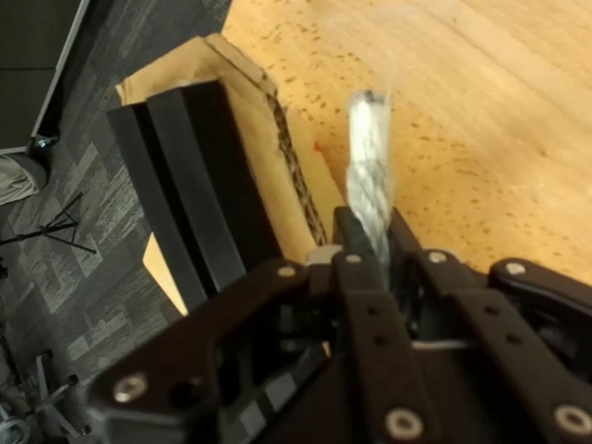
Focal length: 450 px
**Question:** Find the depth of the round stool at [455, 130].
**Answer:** I'd need a view that shows the round stool, and this one doesn't.

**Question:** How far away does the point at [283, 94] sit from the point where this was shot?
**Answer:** 26.9 centimeters

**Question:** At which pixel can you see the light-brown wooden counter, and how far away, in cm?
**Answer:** [501, 155], 19.7 centimeters

